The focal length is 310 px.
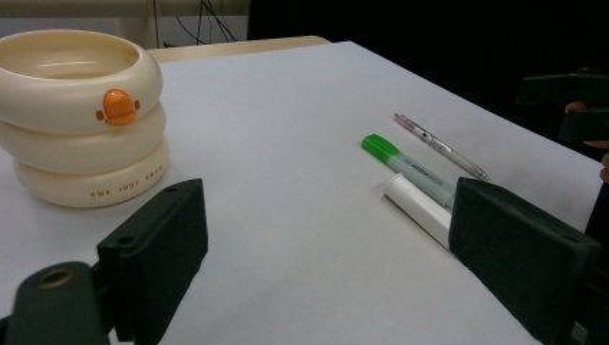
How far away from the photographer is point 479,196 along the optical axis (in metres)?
0.08

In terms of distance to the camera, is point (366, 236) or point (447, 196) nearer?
point (366, 236)

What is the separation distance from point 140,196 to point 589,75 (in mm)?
396

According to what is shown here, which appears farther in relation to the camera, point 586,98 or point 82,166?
point 586,98

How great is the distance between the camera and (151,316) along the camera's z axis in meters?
0.07

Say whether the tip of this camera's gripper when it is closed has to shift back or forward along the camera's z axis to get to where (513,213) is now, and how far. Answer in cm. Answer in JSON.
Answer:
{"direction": "back", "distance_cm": 4.0}

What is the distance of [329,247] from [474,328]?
0.12 m

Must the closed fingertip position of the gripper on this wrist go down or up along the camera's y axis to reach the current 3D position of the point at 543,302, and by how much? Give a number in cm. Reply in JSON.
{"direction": "down", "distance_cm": 2.1}

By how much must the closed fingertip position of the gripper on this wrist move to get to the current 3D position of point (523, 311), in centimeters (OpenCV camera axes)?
(4.1, 2.5, -4.2)

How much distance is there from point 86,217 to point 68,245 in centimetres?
2.4

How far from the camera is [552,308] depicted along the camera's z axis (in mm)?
65

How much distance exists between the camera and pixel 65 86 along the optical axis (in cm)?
17.2

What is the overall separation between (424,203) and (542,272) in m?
0.22

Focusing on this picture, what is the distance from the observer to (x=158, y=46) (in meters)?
1.67

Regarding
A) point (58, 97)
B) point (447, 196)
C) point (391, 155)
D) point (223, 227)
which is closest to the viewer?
point (58, 97)

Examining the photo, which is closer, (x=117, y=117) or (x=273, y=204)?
(x=117, y=117)

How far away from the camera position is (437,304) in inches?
8.99

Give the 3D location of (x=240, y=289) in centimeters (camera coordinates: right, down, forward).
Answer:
(-4.2, 7.7, 20.6)

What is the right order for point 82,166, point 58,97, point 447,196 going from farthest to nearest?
point 447,196 → point 82,166 → point 58,97

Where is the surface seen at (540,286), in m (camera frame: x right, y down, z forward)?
(0.052, 0.025, 0.068)

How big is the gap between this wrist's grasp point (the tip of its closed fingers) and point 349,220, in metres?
0.17

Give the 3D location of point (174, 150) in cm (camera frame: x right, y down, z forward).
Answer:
(-12.4, -2.2, 29.6)

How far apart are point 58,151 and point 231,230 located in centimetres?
12.2

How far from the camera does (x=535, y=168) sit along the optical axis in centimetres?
41.5

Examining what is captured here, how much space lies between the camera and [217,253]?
222 mm

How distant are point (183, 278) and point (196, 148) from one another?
0.24m

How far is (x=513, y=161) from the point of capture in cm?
41.9
